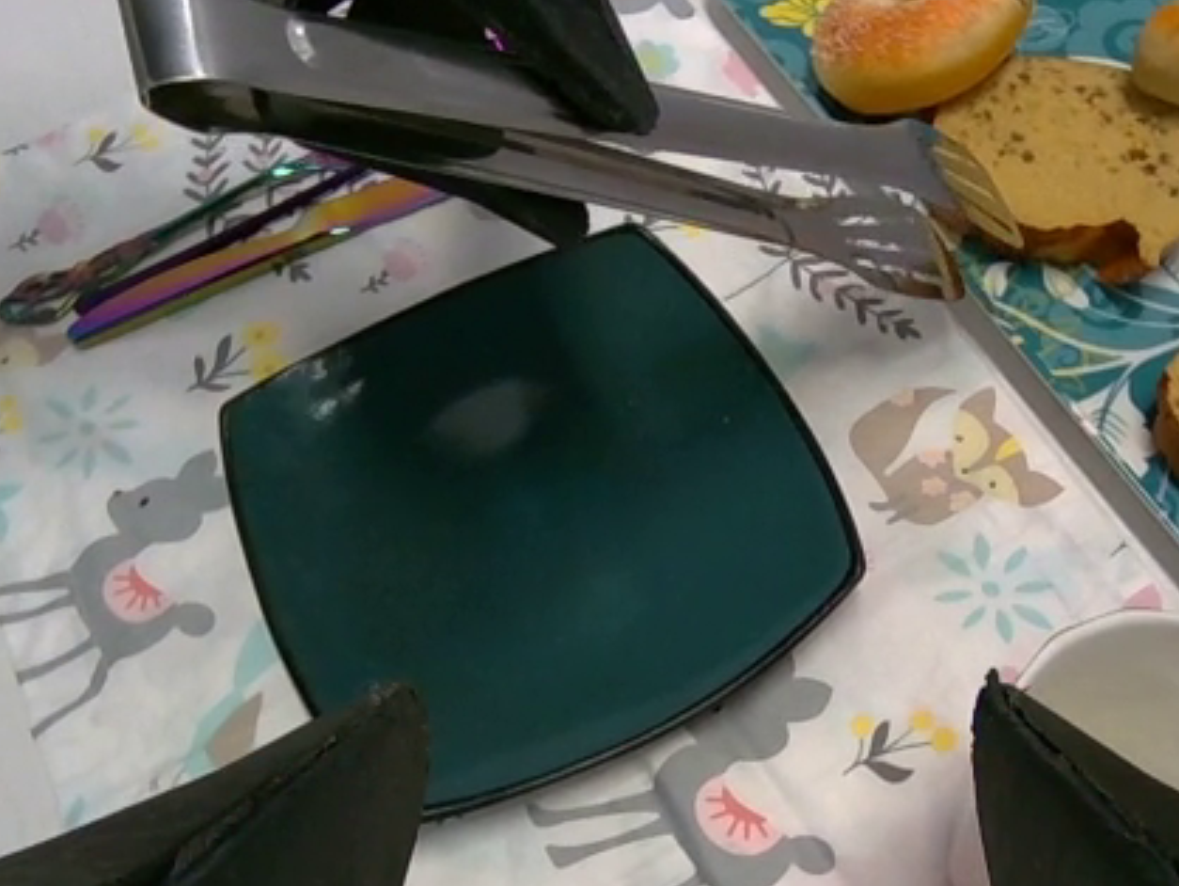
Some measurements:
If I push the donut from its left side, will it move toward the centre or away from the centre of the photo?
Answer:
Away from the centre.
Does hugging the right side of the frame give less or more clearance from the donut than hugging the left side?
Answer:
Less.
